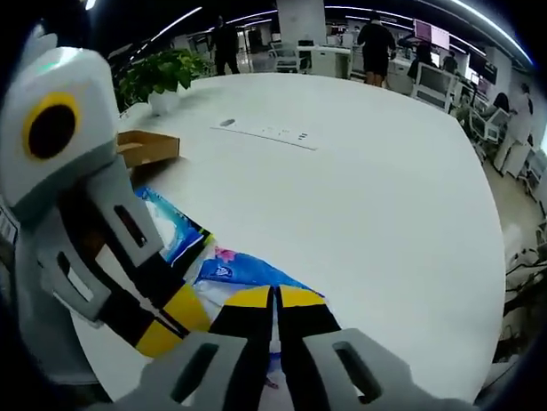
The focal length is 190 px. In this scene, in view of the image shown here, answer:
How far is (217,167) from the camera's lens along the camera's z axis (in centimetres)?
32.5

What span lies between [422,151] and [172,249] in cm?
48.1

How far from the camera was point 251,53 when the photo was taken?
375.3cm

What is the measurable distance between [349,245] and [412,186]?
16.5 centimetres

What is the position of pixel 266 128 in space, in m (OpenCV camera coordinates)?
(-0.015, -0.172, 0.395)

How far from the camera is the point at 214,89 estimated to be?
0.745 meters

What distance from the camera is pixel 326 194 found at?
0.256 meters

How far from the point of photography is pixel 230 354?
0.153 feet

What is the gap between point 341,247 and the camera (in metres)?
0.203

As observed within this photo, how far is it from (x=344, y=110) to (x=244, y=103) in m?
0.306

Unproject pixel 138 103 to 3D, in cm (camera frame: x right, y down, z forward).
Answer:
(-124.6, -93.1, 118.9)

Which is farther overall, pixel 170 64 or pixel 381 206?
pixel 170 64

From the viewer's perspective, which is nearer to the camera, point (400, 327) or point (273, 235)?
point (400, 327)

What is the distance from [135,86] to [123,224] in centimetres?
77.8

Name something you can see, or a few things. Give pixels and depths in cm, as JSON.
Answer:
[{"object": "white power strip", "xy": [265, 132], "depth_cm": 38.1}, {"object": "potted plant", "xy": [157, 74], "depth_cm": 47.2}, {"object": "white table", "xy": [389, 189], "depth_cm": 24.6}, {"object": "brown cardboard shoe box", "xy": [146, 147], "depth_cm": 27.0}, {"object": "soft blue-and-white plastic packet", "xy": [232, 270], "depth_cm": 15.3}]

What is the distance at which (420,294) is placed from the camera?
0.146 meters

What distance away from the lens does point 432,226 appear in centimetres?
19.5

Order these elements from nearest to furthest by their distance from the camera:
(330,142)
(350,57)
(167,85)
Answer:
(330,142)
(167,85)
(350,57)
